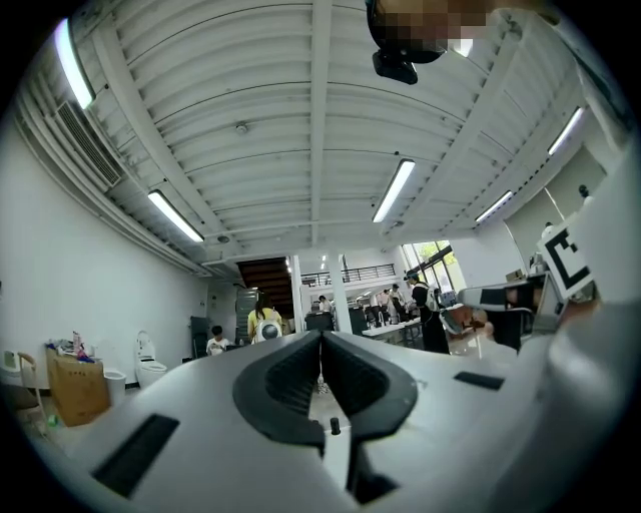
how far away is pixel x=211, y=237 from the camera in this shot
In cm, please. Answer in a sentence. Looking through the camera, pixel x=211, y=237 is about 265.8 centimetres away.
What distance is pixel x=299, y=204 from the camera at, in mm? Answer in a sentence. The estimated depth of pixel x=299, y=204 from the camera is 2388 millimetres.
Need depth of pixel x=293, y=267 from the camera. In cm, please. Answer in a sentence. Pixel x=293, y=267 sits 347.6 centimetres from the camera.
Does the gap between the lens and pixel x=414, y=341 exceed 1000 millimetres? yes
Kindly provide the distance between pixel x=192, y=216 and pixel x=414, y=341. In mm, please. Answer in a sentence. As the crow flies, pixel x=192, y=216 to pixel x=414, y=341 is 4712 millimetres.
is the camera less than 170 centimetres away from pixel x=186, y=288 no
